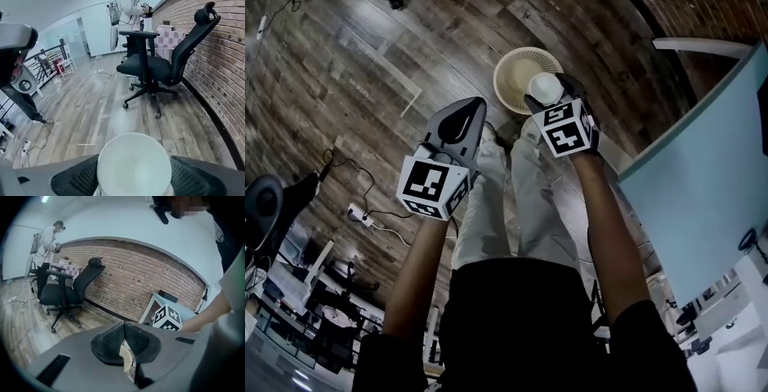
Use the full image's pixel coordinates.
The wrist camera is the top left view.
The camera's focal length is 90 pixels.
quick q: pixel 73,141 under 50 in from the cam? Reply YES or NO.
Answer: YES
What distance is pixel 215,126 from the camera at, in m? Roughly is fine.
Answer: 0.61
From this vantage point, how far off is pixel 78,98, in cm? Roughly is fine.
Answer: 149
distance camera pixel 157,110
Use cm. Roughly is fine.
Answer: 85
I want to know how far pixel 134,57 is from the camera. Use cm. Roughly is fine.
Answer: 101
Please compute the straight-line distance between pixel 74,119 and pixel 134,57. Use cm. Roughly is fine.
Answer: 104
